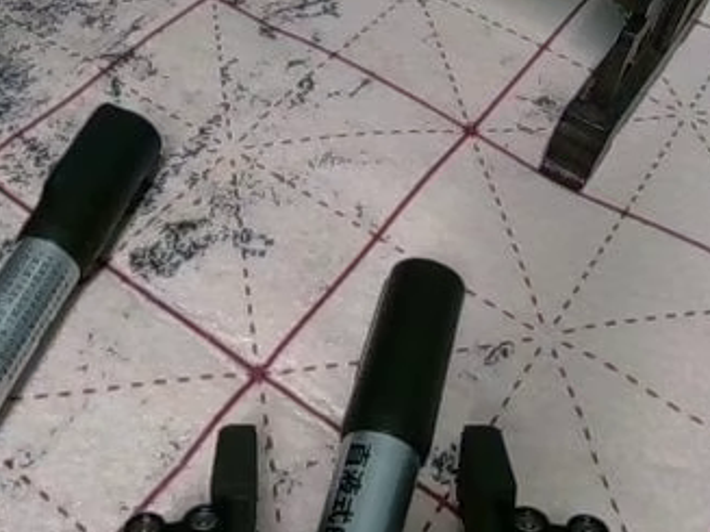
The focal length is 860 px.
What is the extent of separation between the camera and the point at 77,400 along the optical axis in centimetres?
18.4

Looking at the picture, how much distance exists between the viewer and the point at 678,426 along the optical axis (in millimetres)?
193

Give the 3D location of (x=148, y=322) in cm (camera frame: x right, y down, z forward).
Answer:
(-4.8, 1.3, 19.7)

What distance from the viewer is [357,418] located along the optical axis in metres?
0.173

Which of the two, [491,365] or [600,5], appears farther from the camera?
[600,5]

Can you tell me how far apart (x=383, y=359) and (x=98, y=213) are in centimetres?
7.4

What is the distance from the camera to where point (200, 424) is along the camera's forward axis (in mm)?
184

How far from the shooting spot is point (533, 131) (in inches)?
9.66

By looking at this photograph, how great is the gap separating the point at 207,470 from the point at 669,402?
10.3 cm

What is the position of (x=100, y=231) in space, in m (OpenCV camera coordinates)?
(-0.059, -0.008, 0.198)

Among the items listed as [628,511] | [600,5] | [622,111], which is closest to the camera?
[628,511]

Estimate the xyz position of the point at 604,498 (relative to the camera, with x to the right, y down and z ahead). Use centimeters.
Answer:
(5.1, 4.7, 18.3)

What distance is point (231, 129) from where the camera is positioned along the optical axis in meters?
0.235

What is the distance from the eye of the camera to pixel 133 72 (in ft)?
0.805

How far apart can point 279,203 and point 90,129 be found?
51mm

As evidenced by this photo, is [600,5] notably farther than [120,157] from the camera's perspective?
Yes

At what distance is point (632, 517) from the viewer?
7.10 inches

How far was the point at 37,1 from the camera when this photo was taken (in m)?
0.261

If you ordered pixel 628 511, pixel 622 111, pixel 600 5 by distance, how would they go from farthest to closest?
pixel 600 5
pixel 622 111
pixel 628 511

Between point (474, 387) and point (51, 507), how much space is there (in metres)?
0.092

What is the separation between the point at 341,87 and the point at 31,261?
106 mm

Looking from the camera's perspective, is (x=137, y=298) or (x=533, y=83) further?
(x=533, y=83)

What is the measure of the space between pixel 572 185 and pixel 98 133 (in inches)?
4.94
